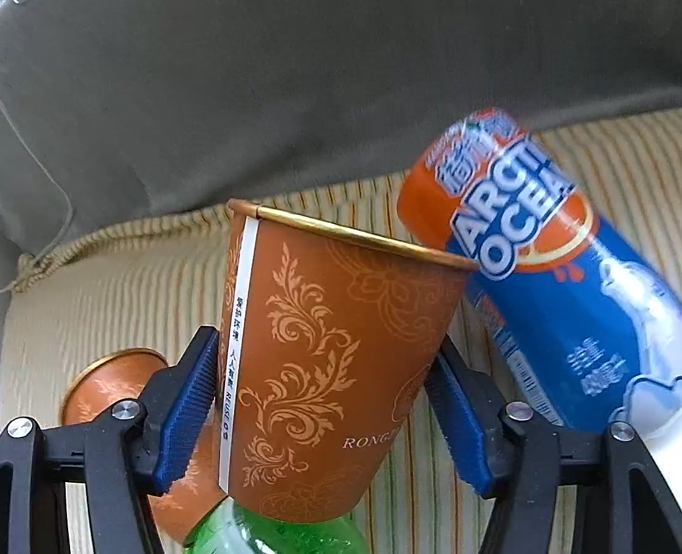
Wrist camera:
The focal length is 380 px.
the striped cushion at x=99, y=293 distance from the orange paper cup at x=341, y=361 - 0.249 m
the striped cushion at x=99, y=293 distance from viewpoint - 0.247 m
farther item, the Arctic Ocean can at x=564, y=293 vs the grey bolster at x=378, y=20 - the grey bolster
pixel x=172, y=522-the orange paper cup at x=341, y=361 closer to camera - the orange paper cup at x=341, y=361
